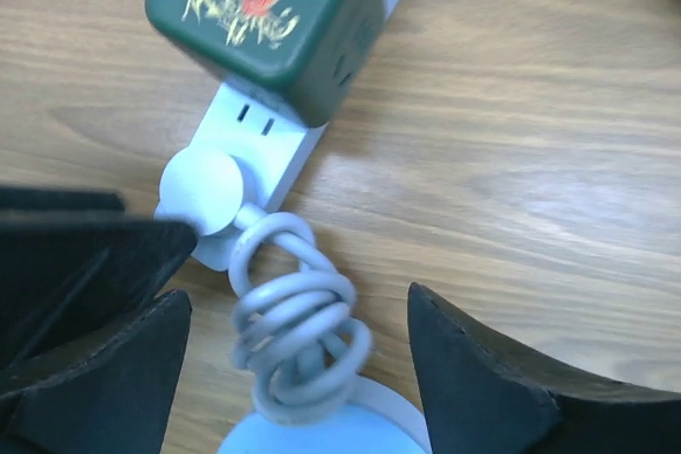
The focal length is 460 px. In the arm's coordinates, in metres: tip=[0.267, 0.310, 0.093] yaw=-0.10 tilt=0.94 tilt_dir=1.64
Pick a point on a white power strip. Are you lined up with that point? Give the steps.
White power strip: at (270, 145)
Where the gripper would land if lowered straight down: (310, 295)
Gap right in the picture ≈ -0.022 m
Gap up in the picture ≈ 0.062 m
Picture right, in the arm's axes = (cos(yaw), sin(yaw)) = (cos(-0.10), sin(-0.10)) = (0.995, -0.100)
Picture up, in the arm's axes = (-sin(yaw), cos(yaw)) = (0.100, 0.995)
Move = gap right × picture right + gap up × picture up = -0.022 × (0.995, -0.100) + 0.062 × (0.100, 0.995) = (-0.016, 0.064) m
Target = tip + move = (0.267, 0.310) + (-0.016, 0.064) = (0.251, 0.374) m
Length of the move = √((-0.016)² + 0.064²) = 0.066 m
Lined up (within 0.02 m)? 0.066 ≥ 0.02, so no
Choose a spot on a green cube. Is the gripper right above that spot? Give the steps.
Green cube: at (283, 26)
Where the gripper would land if lowered straight down: (310, 295)
Gap right in the picture ≈ 0.002 m
Gap up in the picture ≈ 0.081 m
Picture right, in the arm's axes = (cos(yaw), sin(yaw)) = (cos(-0.10), sin(-0.10)) = (0.995, -0.100)
Picture up, in the arm's axes = (-sin(yaw), cos(yaw)) = (0.100, 0.995)
Move = gap right × picture right + gap up × picture up = 0.002 × (0.995, -0.100) + 0.081 × (0.100, 0.995) = (0.010, 0.080) m
Target = tip + move = (0.267, 0.310) + (0.010, 0.080) = (0.277, 0.390) m
Length of the move = √(0.010² + 0.080²) = 0.081 m
Lined up (within 0.02 m)? 0.081 ≥ 0.02, so no
